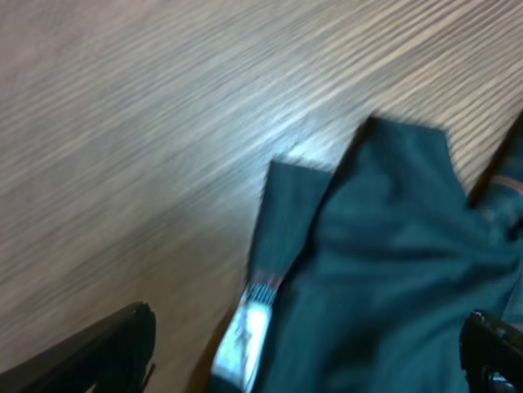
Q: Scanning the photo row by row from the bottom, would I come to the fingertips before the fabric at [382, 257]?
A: yes
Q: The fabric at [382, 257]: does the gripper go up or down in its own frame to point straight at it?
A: down
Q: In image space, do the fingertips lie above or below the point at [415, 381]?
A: above
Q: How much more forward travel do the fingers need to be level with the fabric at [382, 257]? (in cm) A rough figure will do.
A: 7
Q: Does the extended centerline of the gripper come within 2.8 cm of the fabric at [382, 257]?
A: no
